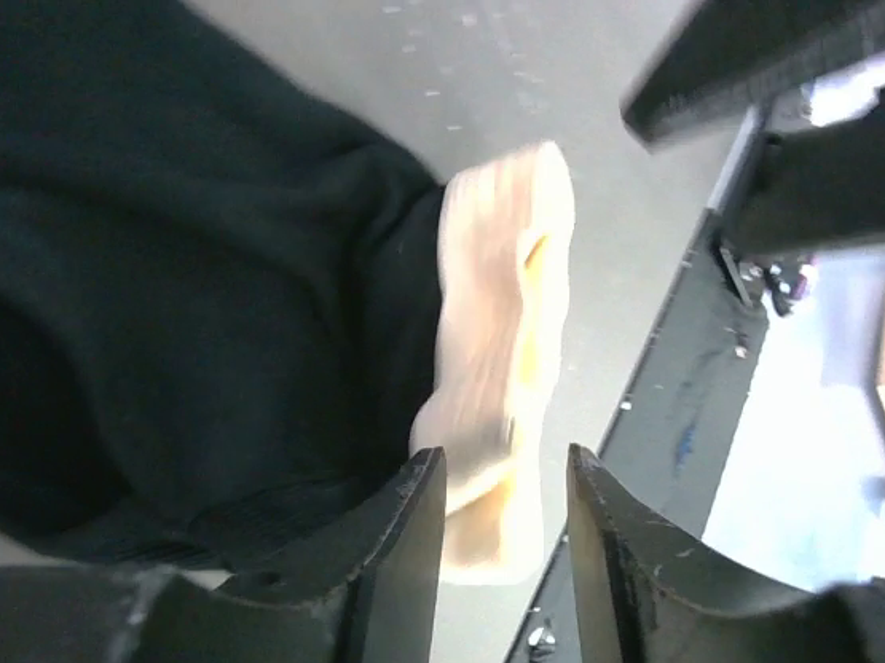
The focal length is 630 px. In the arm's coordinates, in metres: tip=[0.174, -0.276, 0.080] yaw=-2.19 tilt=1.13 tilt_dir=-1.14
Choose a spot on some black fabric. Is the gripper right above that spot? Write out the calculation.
Black fabric: at (212, 298)
Spot straight below the gripper: (469, 460)
Error right in the picture ≈ -0.047 m
Error up in the picture ≈ 0.040 m
Picture right, in the arm's axes = (cos(yaw), sin(yaw)) = (cos(-2.19), sin(-2.19)) = (-0.580, -0.814)
Picture up, in the arm's axes = (-sin(yaw), cos(yaw)) = (0.814, -0.580)
Move = error right · picture right + error up · picture up = -0.047 · (-0.580, -0.814) + 0.040 · (0.814, -0.580) = (0.060, 0.015) m
Target = tip + move = (0.174, -0.276) + (0.060, 0.015) = (0.234, -0.261) m
Length of the move = √(0.060² + 0.015²) = 0.062 m
Lined up (within 0.02 m)? 0.062 ≥ 0.02, so no
